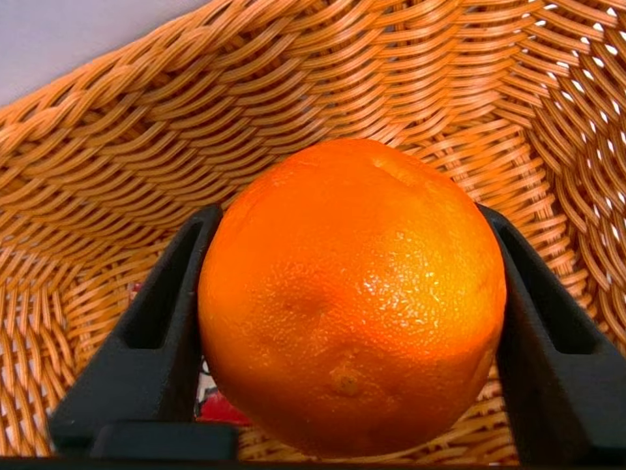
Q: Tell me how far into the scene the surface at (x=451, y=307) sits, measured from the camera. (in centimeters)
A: Looks like 7.6 centimeters.
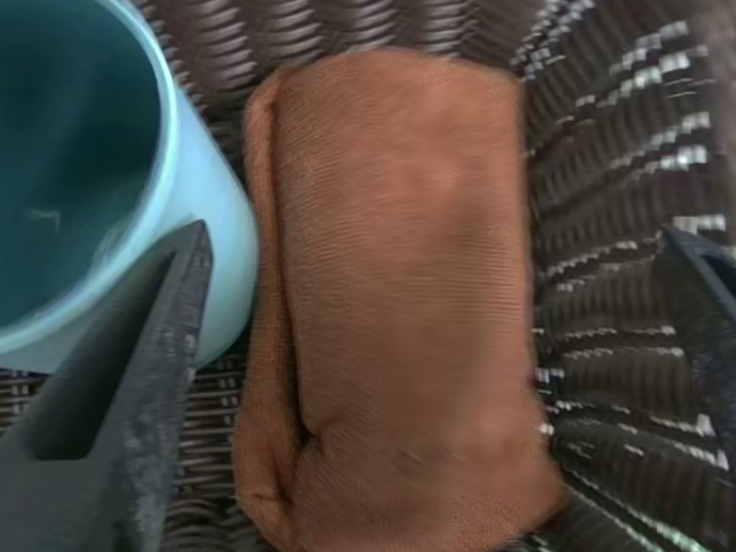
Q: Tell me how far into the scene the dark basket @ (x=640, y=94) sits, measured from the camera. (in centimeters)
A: Looks like 17.4 centimeters.
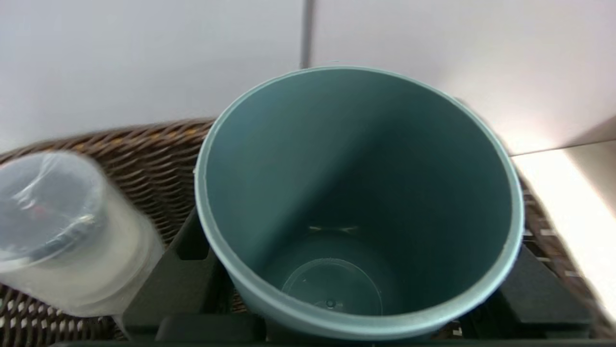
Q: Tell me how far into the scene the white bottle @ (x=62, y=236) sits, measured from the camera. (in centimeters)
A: Looks like 8.9 centimeters.
